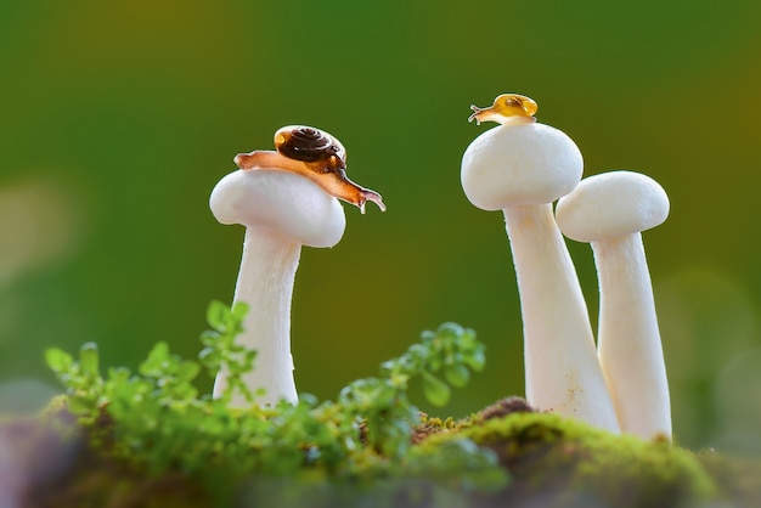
The estimated distance from the mushroom stem at <554, 321> to the tall white mushroom at <541, 254> is 0.4 in.
The camera is separated from the spot at <567, 178> by 6.7 in.
The actual distance between the spot at <293, 152> and the mushroom cap at <280, 205> is close to 0.3 in.
The distance from the camera to the mushroom stem at <554, 321> is 6.9 in.
The spot at <275, 264> sits 7.0 in from the camera.
The tall white mushroom at <541, 254> has a depth from the camera of 7.0 in.
